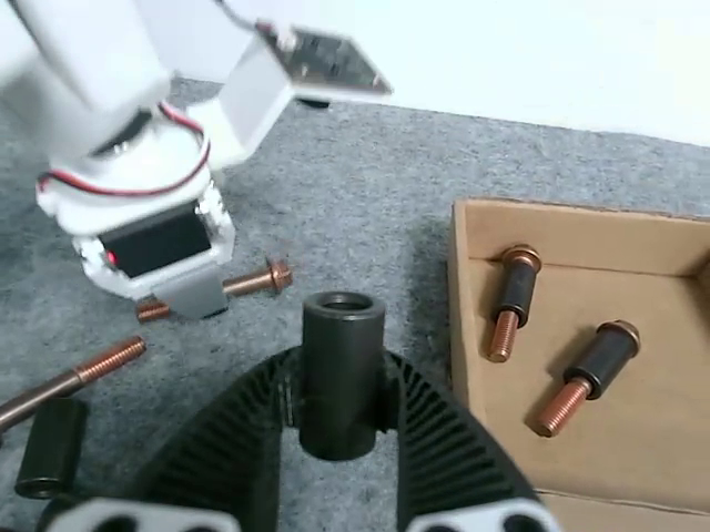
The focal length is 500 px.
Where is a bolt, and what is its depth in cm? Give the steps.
Position in the image: (521, 261)
Opposite edges: (497, 301), (530, 306)
Apparent size = √((530 - 497)² + (306 - 301)²) = 33 px
True size ≈ 1.6 cm
Depth = focal length × true size / apparent size = 500 × 1.6 / 33 = 24.2 cm
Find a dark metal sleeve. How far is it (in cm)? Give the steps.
Position in the image: (344, 321)
Opposite edges: (340, 459), (343, 293)
Apparent size = √((343 - 340)² + (459 - 293)²) = 166 px
True size ≈ 3.8 cm
Depth = focal length × true size / apparent size = 500 × 3.8 / 166 = 11.4 cm
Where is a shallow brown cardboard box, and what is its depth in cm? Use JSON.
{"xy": [627, 468], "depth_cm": 20.2}
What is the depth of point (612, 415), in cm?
21.9
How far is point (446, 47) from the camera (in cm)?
38.9
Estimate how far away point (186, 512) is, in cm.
7.1
